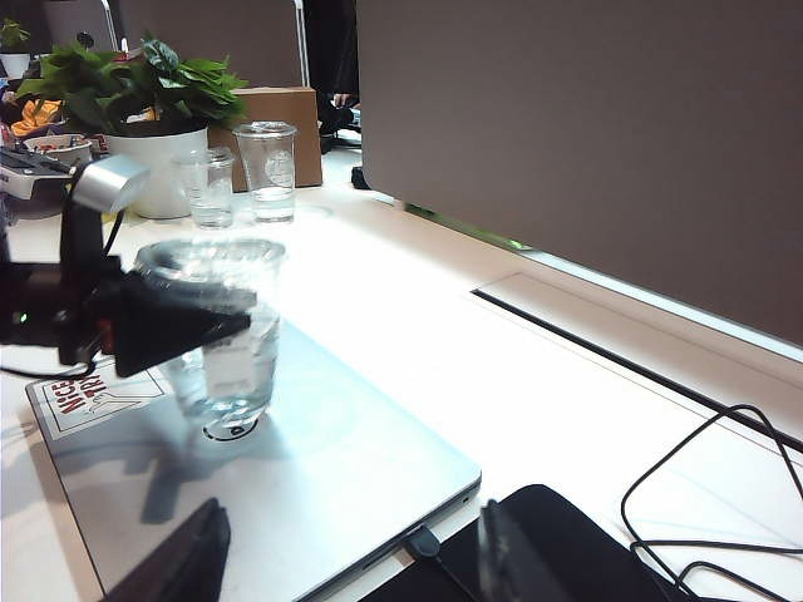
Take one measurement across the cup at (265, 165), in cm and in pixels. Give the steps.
Actual size ≈ 15.2 cm
Edge pixels: (265, 122), (265, 220)
Apparent size = 220 - 122 = 98 px
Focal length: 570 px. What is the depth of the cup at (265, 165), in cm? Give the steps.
Distance from the camera = focal length * actual size / apparent size = 570 * 15.2 / 98 = 88.4 cm
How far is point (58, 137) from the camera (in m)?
1.190
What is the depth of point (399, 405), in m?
0.454
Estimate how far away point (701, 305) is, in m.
0.601
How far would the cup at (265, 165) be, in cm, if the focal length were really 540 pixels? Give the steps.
Distance from the camera = focal length * actual size / apparent size = 540 * 15.2 / 98 = 83.8 cm
